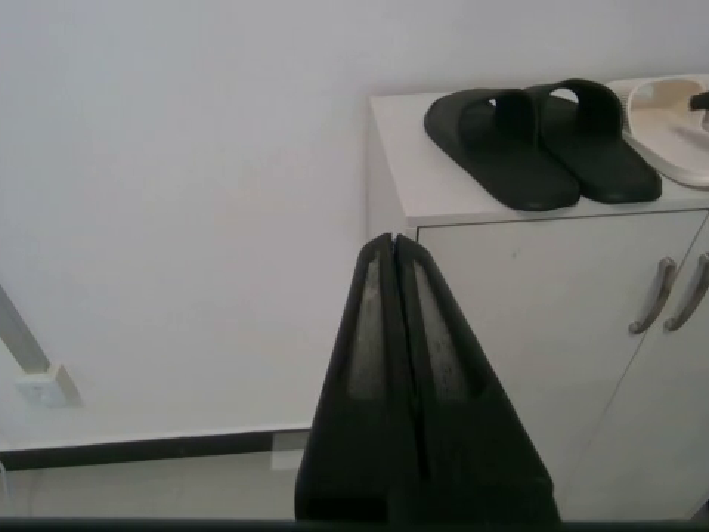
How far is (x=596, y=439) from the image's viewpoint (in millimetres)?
496

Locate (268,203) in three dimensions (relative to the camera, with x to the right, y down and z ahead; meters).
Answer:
(-0.097, -0.070, 0.536)

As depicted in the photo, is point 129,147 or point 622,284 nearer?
point 622,284

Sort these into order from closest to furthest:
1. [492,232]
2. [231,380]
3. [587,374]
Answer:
[492,232] → [587,374] → [231,380]

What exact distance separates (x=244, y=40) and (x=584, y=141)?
0.303 m

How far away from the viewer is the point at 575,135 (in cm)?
35.6

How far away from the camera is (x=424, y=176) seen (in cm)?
32.5

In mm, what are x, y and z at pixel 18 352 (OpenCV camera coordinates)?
(-435, 112, 613)

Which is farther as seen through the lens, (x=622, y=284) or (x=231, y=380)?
(x=231, y=380)

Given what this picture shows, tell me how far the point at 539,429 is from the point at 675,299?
18.2 centimetres

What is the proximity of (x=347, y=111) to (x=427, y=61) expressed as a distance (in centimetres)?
9.0

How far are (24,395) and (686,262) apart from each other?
78.7 cm

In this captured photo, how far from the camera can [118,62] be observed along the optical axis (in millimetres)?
436

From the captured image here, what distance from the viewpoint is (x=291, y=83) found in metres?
0.463

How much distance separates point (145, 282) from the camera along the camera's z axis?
22.91 inches

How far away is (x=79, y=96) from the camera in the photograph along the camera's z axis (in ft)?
1.475

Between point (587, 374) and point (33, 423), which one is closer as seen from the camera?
point (587, 374)

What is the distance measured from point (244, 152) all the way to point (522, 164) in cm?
29.1

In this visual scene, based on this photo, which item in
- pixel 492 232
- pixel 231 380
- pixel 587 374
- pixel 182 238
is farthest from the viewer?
pixel 231 380

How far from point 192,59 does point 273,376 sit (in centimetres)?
44.3

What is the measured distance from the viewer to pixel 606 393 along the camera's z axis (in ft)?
1.446

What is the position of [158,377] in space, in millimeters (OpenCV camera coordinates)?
(-282, 160, 686)

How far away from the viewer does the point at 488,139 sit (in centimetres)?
34.6
